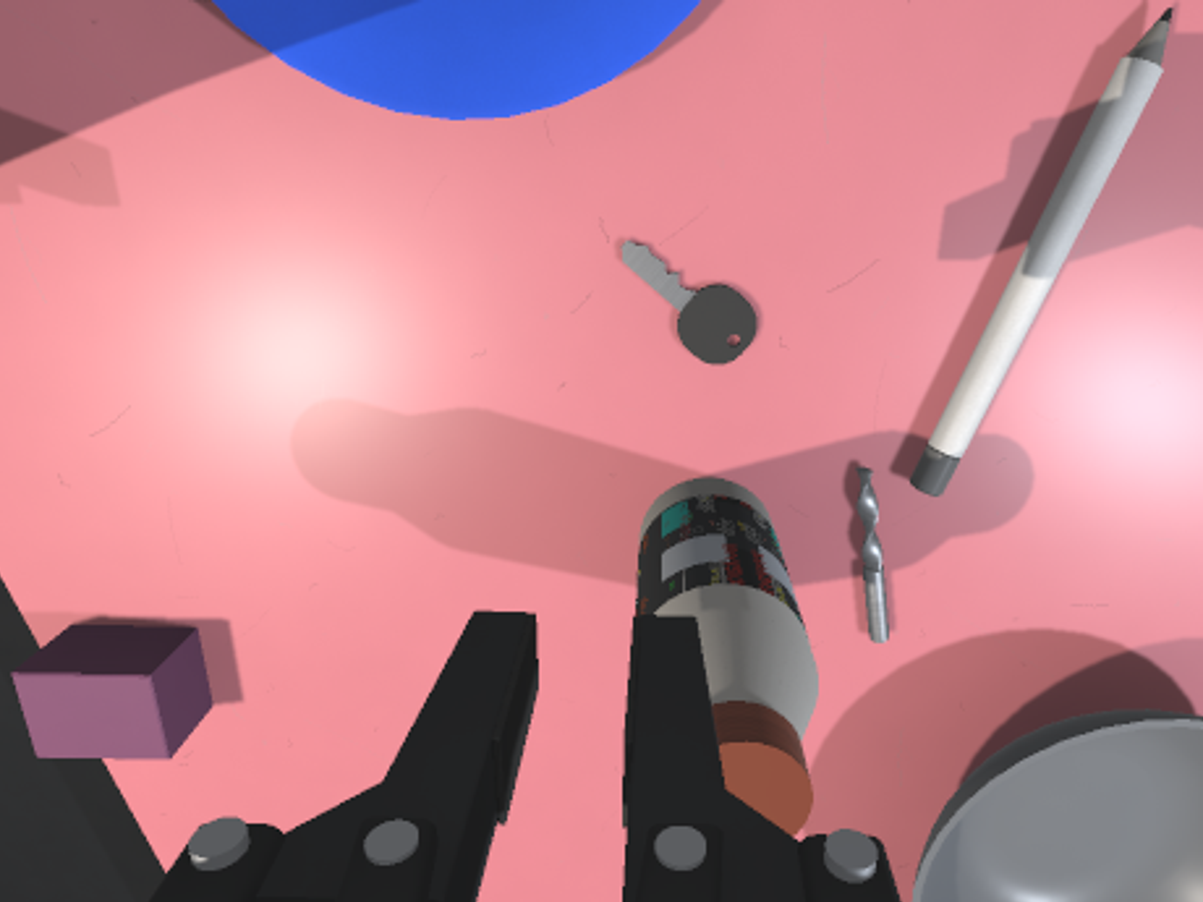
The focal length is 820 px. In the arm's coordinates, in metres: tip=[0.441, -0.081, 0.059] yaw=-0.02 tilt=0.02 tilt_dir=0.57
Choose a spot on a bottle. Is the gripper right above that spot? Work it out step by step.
Bottle: pixel (744, 636)
Where the gripper would land: (625, 375)
Gap right in the picture ≈ 0.031 m
Gap up in the picture ≈ -0.036 m
Picture right, in the arm's axes = (cos(yaw), sin(yaw)) = (cos(-0.02), sin(-0.02)) = (1.000, -0.020)
Picture up, in the arm's axes = (-sin(yaw), cos(yaw)) = (0.020, 1.000)
Move = gap right * picture right + gap up * picture up = 0.031 * (1.000, -0.020) + (-0.036) * (0.020, 1.000) = (0.030, -0.037) m
Goal = tip + move = (0.441, -0.081) + (0.030, -0.037) = (0.471, -0.118) m
Distance to move = sqrt(0.030^2 + (-0.037)^2) = 0.048 m
Lined up (within 0.02 m)? 0.048 >= 0.02, so no
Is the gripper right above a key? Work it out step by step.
Key: pixel (699, 309)
Where the gripper would land: (625, 375)
Gap right in the picture ≈ 0.023 m
Gap up in the picture ≈ 0.022 m
Picture right, in the arm's axes = (cos(yaw), sin(yaw)) = (cos(-0.02), sin(-0.02)) = (1.000, -0.020)
Picture up, in the arm's axes = (-sin(yaw), cos(yaw)) = (0.020, 1.000)
Move = gap right * picture right + gap up * picture up = 0.023 * (1.000, -0.020) + 0.022 * (0.020, 1.000) = (0.023, 0.022) m
Goal = tip + move = (0.441, -0.081) + (0.023, 0.022) = (0.464, -0.059) m
Distance to move = sqrt(0.023^2 + 0.022^2) = 0.032 m
Lined up (within 0.02 m)? 0.032 >= 0.02, so no
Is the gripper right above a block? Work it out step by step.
Block: pixel (113, 691)
Where the gripper would land: (625, 375)
Gap right in the picture ≈ -0.162 m
Gap up in the picture ≈ -0.101 m
Picture right, in the arm's axes = (cos(yaw), sin(yaw)) = (cos(-0.02), sin(-0.02)) = (1.000, -0.020)
Picture up, in the arm's axes = (-sin(yaw), cos(yaw)) = (0.020, 1.000)
Move = gap right * picture right + gap up * picture up = -0.162 * (1.000, -0.020) + (-0.101) * (0.020, 1.000) = (-0.164, -0.098) m
Goal = tip + move = (0.441, -0.081) + (-0.164, -0.098) = (0.277, -0.179) m
Distance to move = sqrt((-0.164)^2 + (-0.098)^2) = 0.191 m
Lined up (within 0.02 m)? 0.191 >= 0.02, so no
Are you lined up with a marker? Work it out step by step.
Marker: pixel (1044, 254)
Where the gripper would land: (625, 375)
Gap right in the picture ≈ 0.121 m
Gap up in the picture ≈ 0.042 m
Picture right, in the arm's axes = (cos(yaw), sin(yaw)) = (cos(-0.02), sin(-0.02)) = (1.000, -0.020)
Picture up, in the arm's axes = (-sin(yaw), cos(yaw)) = (0.020, 1.000)
Move = gap right * picture right + gap up * picture up = 0.121 * (1.000, -0.020) + 0.042 * (0.020, 1.000) = (0.122, 0.040) m
Goal = tip + move = (0.441, -0.081) + (0.122, 0.040) = (0.563, -0.041) m
Distance to move = sqrt(0.122^2 + 0.040^2) = 0.128 m
Lined up (within 0.02 m)? 0.128 >= 0.02, so no
